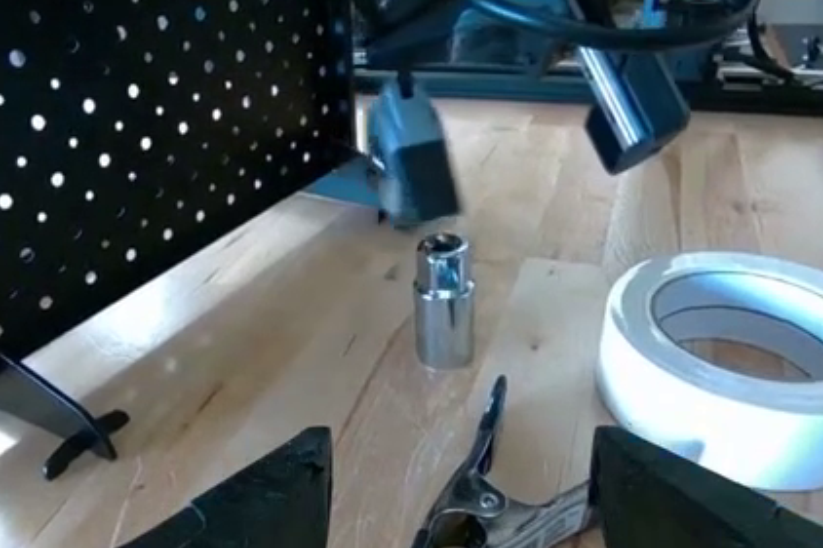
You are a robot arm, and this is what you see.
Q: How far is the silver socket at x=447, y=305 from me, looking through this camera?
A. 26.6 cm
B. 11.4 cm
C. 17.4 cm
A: A
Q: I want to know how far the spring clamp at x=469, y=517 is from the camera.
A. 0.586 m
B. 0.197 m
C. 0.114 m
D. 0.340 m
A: B
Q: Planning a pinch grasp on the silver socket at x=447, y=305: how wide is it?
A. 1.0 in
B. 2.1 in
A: A
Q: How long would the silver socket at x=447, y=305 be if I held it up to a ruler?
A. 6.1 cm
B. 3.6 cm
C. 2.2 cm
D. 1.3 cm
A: A
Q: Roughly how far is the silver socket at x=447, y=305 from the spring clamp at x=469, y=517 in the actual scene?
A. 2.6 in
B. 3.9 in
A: B
